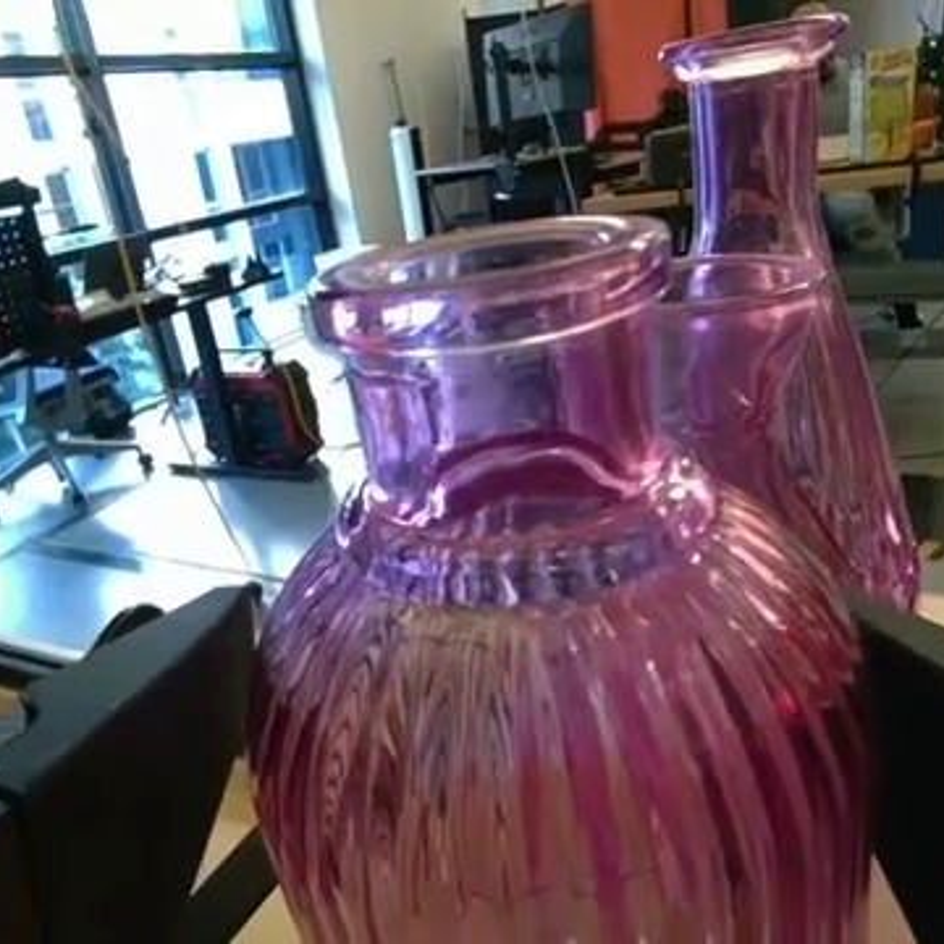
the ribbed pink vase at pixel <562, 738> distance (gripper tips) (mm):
38
